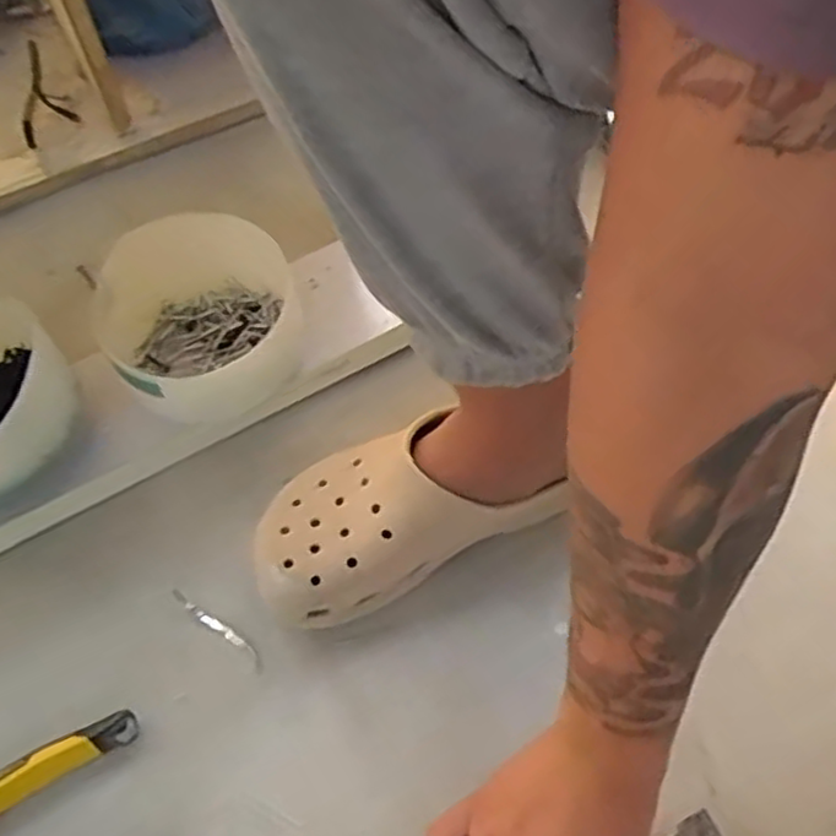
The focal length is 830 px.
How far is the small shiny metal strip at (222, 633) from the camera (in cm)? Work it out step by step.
Edge pixels: (172, 590), (261, 663)
True span ≈ 7.8 cm
Apparent span = √((261 - 172)² + (663 - 590)²) = 115 px
Distance = focal length × true span / apparent span = 830 × 7.8 / 115 = 56.3 cm
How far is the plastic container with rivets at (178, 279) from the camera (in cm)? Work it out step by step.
Edge pixels: (93, 318), (304, 319)
True span ≈ 16.6 cm
Apparent span = √((304 - 93)² + (319 - 318)²) = 211 px
Distance = focal length × true span / apparent span = 830 × 16.6 / 211 = 65.3 cm
